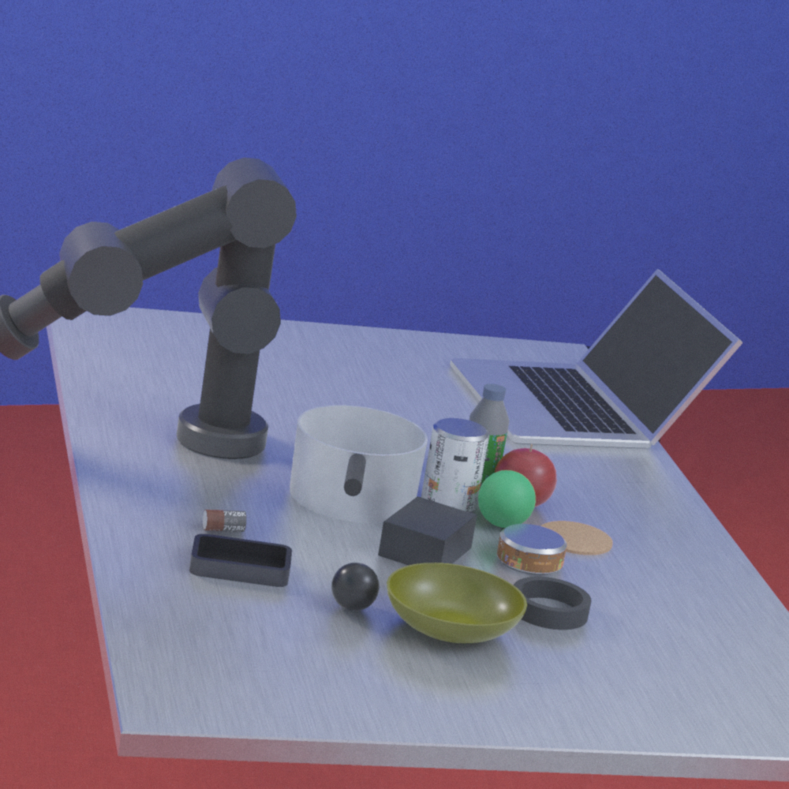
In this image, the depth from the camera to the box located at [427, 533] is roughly 2.9 meters.
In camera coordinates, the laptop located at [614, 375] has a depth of 3.6 meters.
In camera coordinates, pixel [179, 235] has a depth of 3.0 meters.
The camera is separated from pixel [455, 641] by 2.7 meters.
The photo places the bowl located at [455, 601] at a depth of 2.8 meters.
